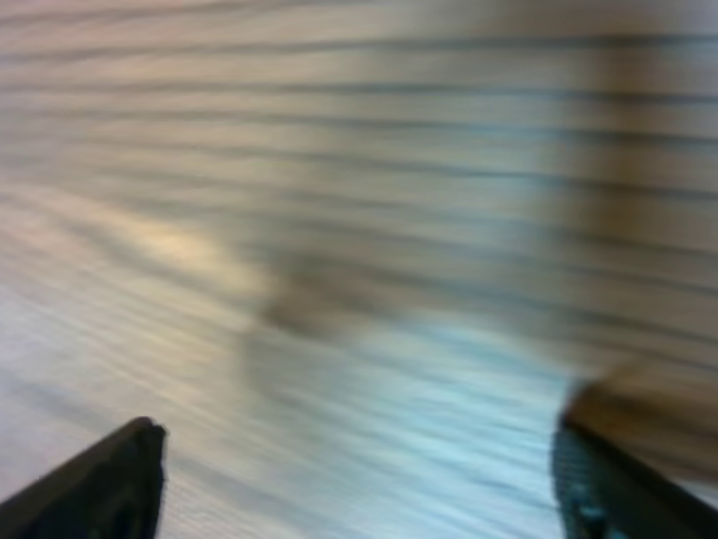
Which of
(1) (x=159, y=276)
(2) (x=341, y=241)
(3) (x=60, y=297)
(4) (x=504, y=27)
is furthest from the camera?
(3) (x=60, y=297)

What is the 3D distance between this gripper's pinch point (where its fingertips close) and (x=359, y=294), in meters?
0.031

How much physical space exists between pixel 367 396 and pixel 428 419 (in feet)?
0.049

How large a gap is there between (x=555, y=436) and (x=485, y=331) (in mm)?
24

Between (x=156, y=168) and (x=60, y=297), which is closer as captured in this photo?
(x=156, y=168)

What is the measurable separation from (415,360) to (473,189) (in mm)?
39

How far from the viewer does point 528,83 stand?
3.08 inches

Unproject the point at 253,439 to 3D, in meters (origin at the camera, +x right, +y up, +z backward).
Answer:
(-0.029, -0.046, -0.133)

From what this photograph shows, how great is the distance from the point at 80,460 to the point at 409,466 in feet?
0.227

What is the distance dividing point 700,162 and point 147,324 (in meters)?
0.131

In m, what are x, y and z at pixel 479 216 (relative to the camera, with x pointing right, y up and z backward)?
(0.022, 0.010, -0.088)

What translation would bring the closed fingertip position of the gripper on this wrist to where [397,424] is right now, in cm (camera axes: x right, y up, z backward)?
(0.7, -0.1, -1.6)

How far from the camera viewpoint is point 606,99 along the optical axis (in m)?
0.074

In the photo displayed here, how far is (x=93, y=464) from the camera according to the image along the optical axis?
0.242ft

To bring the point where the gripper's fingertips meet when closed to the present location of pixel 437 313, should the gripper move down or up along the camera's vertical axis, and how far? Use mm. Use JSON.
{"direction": "up", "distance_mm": 25}

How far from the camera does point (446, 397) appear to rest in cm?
10.4

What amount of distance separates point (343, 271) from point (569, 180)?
0.157ft

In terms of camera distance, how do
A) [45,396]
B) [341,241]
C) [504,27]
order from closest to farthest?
[504,27], [341,241], [45,396]

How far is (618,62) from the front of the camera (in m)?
0.072

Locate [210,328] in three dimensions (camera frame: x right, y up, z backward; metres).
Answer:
(-0.038, -0.015, -0.126)

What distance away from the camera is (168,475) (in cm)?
15.5

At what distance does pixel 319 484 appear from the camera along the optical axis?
12.8 centimetres

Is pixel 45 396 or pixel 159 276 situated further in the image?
pixel 45 396

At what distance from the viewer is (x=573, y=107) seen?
0.251ft

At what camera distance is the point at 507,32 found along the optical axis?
0.077m

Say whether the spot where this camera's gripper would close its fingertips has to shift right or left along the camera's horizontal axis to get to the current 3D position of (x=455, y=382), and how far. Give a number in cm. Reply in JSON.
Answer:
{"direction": "right", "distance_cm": 1.8}

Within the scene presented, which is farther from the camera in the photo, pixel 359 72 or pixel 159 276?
pixel 159 276
